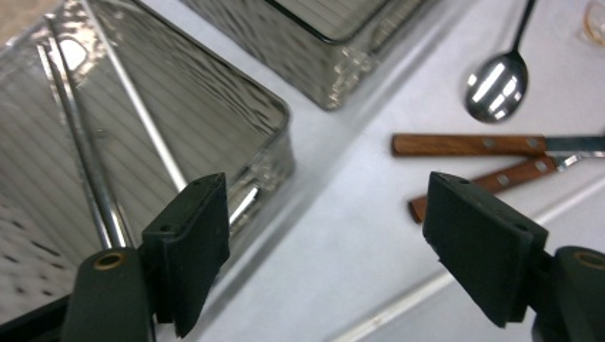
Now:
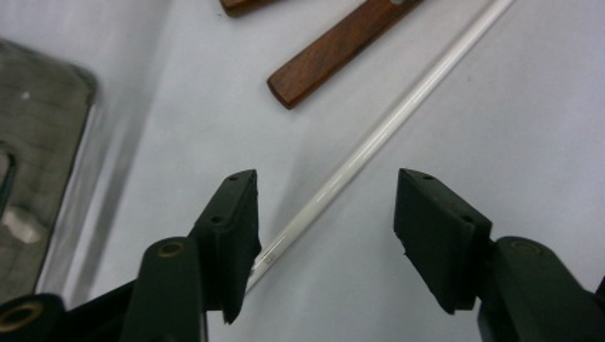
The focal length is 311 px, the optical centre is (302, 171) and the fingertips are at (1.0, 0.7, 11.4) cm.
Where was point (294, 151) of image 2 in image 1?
[412, 252]
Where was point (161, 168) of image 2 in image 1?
[315, 233]
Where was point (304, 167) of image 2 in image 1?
[416, 266]
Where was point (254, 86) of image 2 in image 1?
[396, 200]
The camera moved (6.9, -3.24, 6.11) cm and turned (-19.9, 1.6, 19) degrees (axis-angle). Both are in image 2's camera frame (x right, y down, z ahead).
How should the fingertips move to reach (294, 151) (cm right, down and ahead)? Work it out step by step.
Same point in image 1: (412, 252)
Lens distortion: small
Corrected for the turn = (412, 252) rotated by (19.9, -1.6, -19) degrees = (404, 106)
Shift in x = 404 - 294 = 110 px
Pixels from centre = 404 - 302 = 102 px
Depth = (focal length · move right - pixels from centre · move ahead) / shift = (311 · 6.9 - 102 · 6.11) / 110 = (2145.9 - 623.22) / 110 = 1522.68 / 110 = 13.8 cm
Right of the camera = (x - centre x) · depth / focal length = (294 - 302) · 13.8 / 311 = -0.4 cm
Down from the camera = (y - centre y) · depth / focal length = (151 - 171) · 13.8 / 311 = -0.9 cm
Offset = (right, down, depth) - fingertips = (-0.4, -0.9, 13.8) - (1.0, 0.7, 11.4) = (-1.4, -1.6, 2.4) cm
Between the fingers? no
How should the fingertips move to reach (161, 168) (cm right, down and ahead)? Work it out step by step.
Same point in image 1: (315, 233)
Lens distortion: small
Corrected for the turn = (315, 233) rotated by (19.9, -1.6, -19) degrees = (308, 120)
Shift in x = 308 - 161 = 147 px
Pixels from centre = 308 - 302 = 6 px
Depth = (focal length · move right - pixels from centre · move ahead) / shift = (311 · 6.9 - 6 · 6.11) / 147 = (2145.9 - 36.66) / 147 = 2109.24 / 147 = 14.3 cm
Right of the camera = (x - centre x) · depth / focal length = (161 - 302) · 14.3 / 311 = -6.5 cm
Down from the camera = (y - centre y) · depth / focal length = (168 - 171) · 14.3 / 311 = -0.1 cm
Offset = (right, down, depth) - fingertips = (-6.5, -0.1, 14.3) - (1.0, 0.7, 11.4) = (-7.5, -0.8, 2.9) cm
Between the fingers? no
